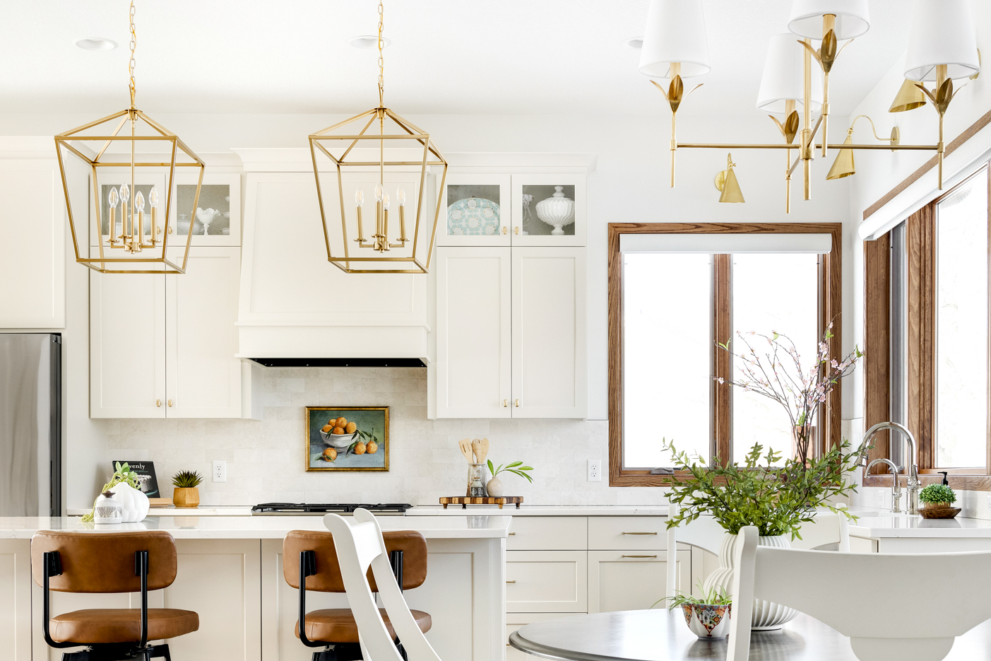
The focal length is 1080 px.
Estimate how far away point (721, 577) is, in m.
2.033
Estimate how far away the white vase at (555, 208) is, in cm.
540.2
